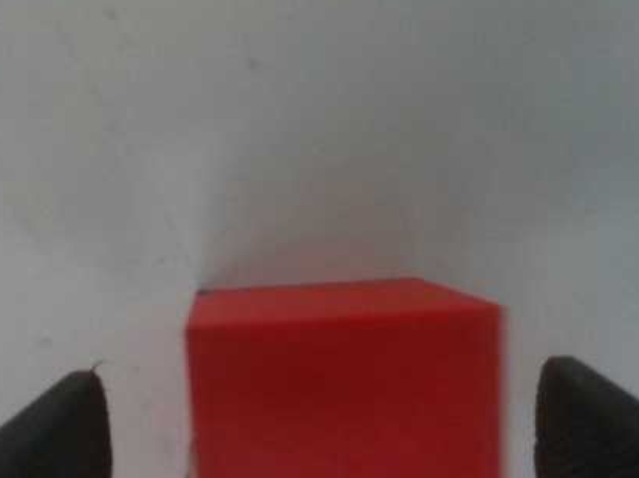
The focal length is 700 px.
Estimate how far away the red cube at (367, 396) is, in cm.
12.6
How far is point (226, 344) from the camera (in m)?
0.115
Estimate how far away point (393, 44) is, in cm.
15.8
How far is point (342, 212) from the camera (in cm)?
16.0
